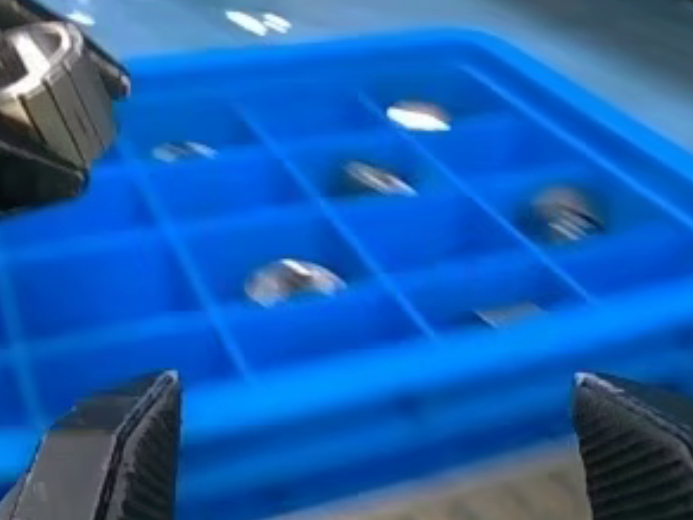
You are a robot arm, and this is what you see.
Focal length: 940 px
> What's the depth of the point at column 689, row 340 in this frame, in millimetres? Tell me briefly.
From the viewpoint of this photo, the point at column 689, row 340 is 249 millimetres away.
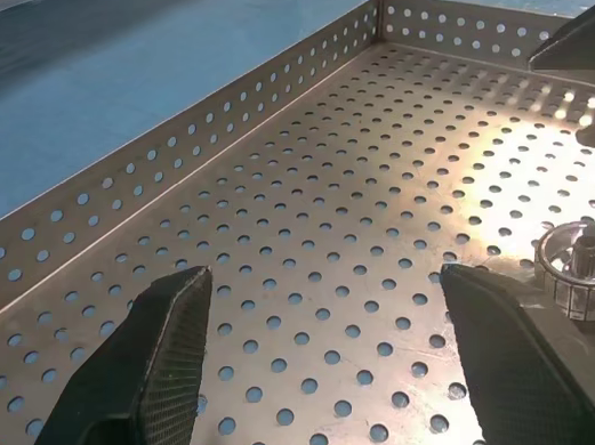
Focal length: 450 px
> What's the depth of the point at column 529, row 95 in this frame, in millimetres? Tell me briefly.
From the viewpoint of this photo, the point at column 529, row 95 is 308 millimetres away.
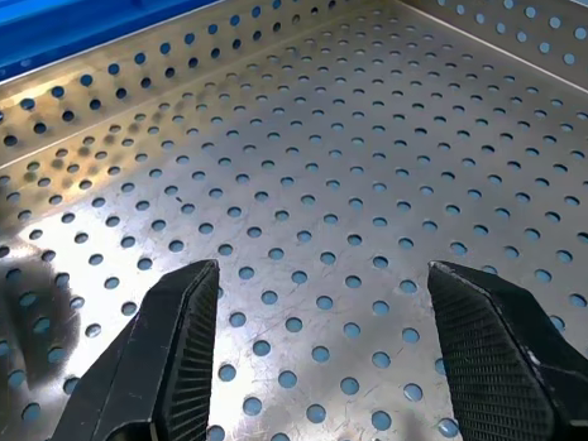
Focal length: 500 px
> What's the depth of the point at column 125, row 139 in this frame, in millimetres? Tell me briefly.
From the viewpoint of this photo, the point at column 125, row 139 is 255 millimetres away.
